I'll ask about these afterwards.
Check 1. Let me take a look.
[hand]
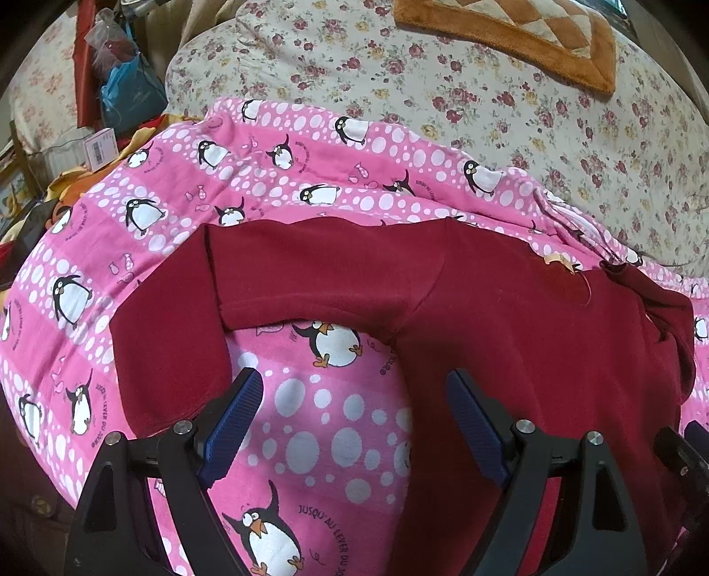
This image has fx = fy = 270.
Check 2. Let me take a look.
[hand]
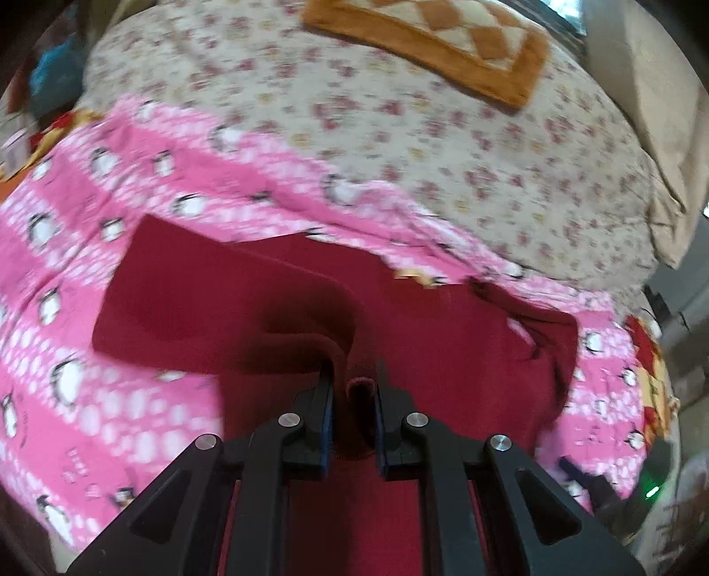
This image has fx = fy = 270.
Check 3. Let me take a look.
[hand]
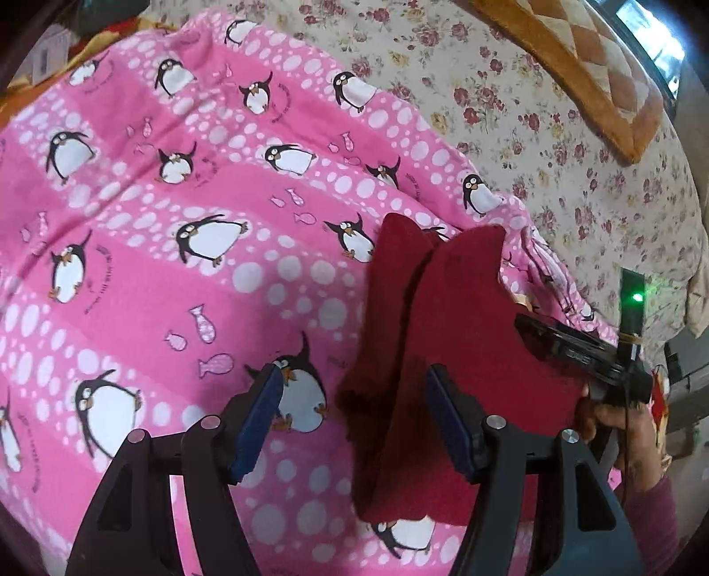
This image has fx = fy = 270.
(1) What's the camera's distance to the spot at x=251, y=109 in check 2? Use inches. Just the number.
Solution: 12.8
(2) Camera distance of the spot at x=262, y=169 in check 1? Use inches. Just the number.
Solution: 14.1
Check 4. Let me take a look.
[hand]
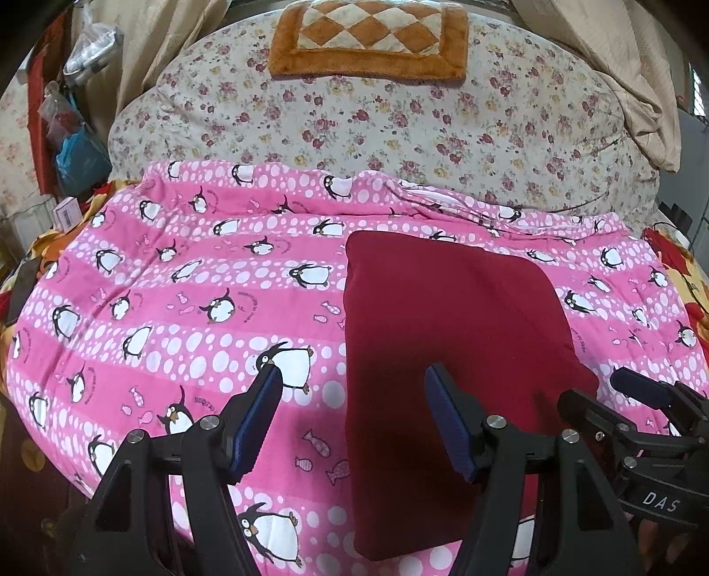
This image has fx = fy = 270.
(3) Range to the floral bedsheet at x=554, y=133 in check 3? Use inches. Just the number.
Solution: 10.3
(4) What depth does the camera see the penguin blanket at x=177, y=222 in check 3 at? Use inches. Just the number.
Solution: 6.7
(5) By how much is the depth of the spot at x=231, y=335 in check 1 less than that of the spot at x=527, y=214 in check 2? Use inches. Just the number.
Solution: 8.8
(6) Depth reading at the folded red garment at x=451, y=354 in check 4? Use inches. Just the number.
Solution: 6.8
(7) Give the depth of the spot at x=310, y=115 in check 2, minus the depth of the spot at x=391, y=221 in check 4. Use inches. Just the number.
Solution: -4.4
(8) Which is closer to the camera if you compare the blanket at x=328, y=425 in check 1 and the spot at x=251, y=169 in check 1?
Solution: blanket at x=328, y=425 in check 1
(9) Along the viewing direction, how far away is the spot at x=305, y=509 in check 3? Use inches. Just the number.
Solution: 4.4
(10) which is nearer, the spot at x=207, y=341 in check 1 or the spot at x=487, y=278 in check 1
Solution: spot at x=207, y=341 in check 1
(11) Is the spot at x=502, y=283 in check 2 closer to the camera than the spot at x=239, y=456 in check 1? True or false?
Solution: false
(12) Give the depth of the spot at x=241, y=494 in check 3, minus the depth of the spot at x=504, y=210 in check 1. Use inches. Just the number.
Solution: -8.3
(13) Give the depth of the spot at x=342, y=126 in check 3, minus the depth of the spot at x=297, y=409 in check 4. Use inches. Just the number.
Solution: 2.4
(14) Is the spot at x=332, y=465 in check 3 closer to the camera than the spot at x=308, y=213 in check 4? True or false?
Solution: true
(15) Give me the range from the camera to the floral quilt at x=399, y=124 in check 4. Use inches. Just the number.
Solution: 17.4
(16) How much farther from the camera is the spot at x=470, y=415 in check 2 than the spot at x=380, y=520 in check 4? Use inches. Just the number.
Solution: 4.6
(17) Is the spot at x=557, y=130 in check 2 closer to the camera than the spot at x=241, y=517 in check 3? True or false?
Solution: false
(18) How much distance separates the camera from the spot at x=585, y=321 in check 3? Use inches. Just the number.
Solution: 14.1
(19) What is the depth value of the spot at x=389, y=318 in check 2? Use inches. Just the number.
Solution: 11.6
